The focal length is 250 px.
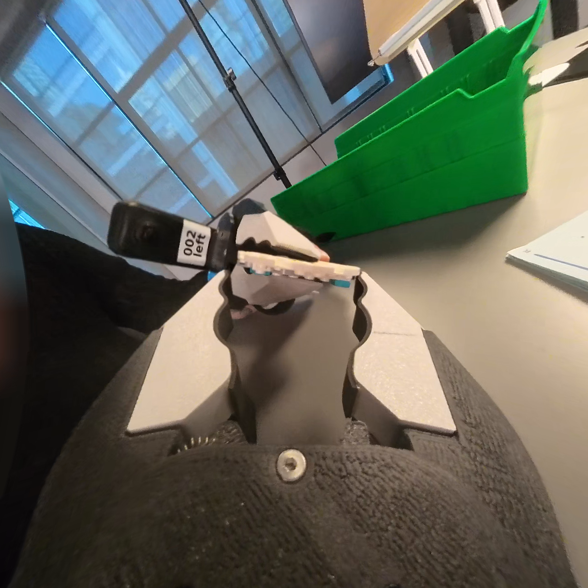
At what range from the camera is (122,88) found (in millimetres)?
2336

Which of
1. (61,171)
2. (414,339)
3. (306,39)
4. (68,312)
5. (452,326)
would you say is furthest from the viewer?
(61,171)

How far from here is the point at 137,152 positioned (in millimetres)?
2613

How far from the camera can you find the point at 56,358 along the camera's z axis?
26.4cm

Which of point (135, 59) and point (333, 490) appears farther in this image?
point (135, 59)

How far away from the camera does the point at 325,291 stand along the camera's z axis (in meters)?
0.29

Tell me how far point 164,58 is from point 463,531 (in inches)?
130.26

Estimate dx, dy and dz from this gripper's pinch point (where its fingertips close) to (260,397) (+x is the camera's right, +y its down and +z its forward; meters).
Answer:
(-0.030, 0.106, 0.067)

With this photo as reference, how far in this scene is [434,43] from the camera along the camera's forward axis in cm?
184.7

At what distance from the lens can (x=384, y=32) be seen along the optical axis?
455 mm

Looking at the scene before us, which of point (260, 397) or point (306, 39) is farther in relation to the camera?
point (306, 39)

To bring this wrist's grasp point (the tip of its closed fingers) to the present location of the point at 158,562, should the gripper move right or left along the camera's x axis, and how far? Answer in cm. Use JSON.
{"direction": "left", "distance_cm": 2.1}

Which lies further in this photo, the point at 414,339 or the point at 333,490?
the point at 414,339

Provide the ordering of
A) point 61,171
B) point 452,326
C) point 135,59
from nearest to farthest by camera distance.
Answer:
point 452,326
point 135,59
point 61,171

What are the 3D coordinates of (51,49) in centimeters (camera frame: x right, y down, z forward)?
(-215.3, -216.9, 218.8)

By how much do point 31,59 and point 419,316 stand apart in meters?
3.84

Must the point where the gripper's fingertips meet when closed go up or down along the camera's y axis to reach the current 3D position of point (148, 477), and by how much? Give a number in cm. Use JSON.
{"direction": "down", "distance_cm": 5.0}

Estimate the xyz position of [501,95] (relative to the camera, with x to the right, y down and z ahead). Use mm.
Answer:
(142, -136, 169)

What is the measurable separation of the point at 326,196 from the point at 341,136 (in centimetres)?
21.3

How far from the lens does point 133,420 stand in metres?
0.06

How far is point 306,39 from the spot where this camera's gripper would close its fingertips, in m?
1.49

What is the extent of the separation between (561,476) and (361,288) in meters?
0.10

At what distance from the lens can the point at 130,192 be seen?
2.81 metres

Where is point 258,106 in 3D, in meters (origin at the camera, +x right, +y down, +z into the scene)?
(-0.343, -1.839, 2.414)

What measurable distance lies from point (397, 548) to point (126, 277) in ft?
1.52

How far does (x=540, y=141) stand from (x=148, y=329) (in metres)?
0.55

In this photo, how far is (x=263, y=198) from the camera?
9.140ft
